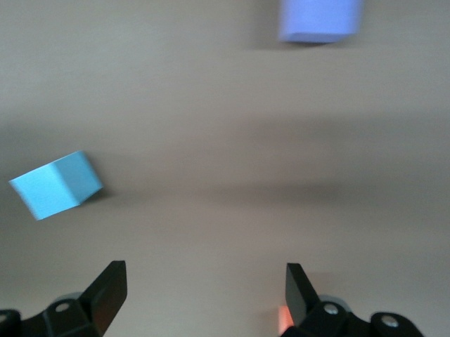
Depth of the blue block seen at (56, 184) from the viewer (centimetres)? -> 32.8 centimetres, roughly.
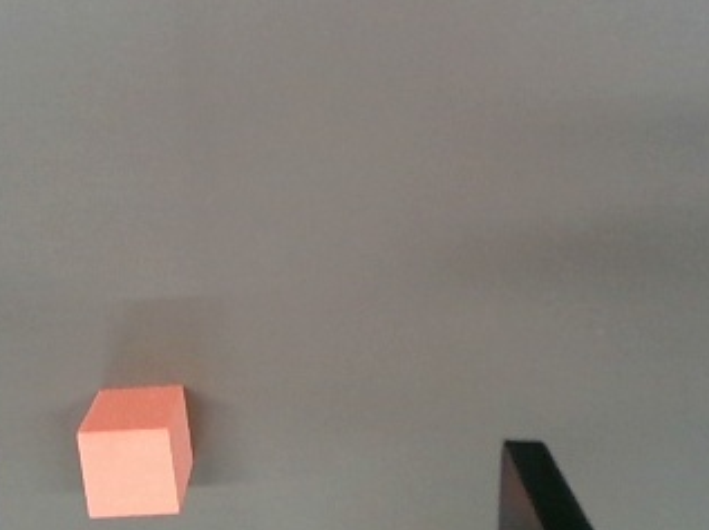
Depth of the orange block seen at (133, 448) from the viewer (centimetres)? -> 56.0 centimetres, roughly.
